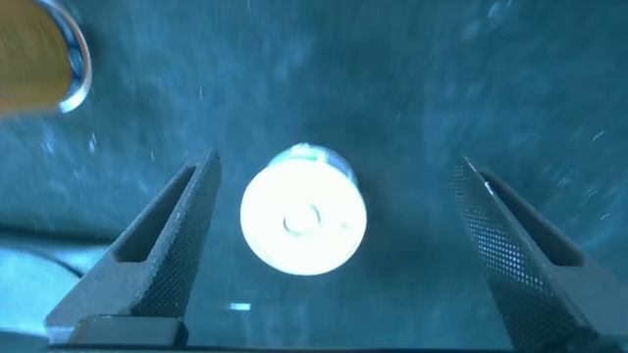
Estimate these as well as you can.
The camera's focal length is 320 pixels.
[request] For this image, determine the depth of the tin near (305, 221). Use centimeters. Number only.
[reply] 17
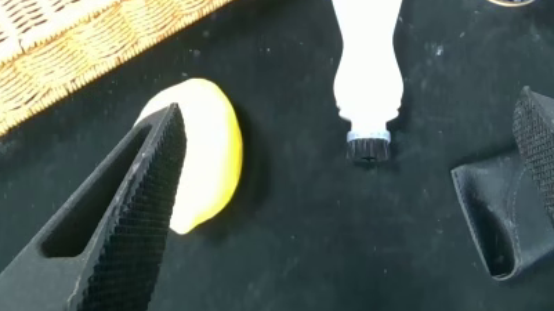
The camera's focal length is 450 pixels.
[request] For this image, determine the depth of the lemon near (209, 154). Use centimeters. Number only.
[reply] 25
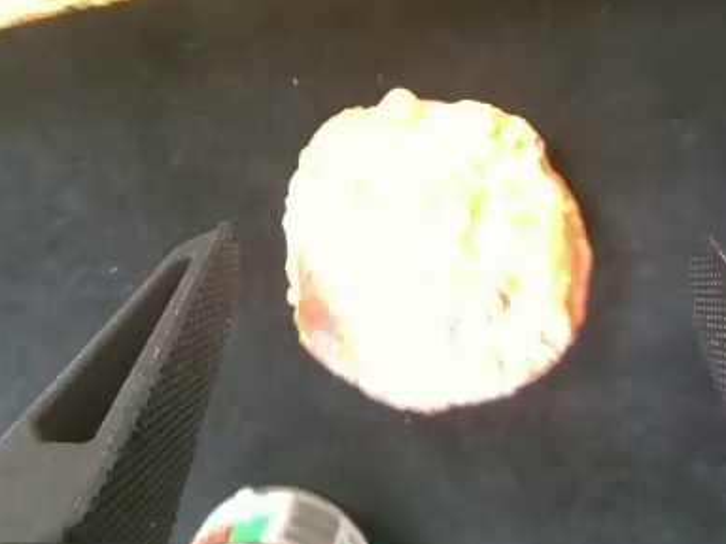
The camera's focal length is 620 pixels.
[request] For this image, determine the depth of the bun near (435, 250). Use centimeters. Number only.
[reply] 12
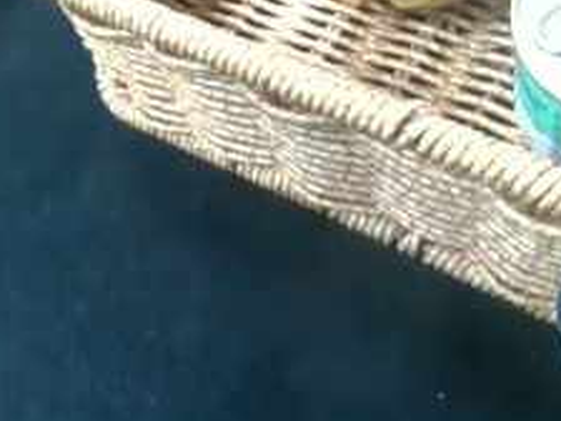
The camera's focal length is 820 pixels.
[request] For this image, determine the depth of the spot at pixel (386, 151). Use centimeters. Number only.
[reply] 19
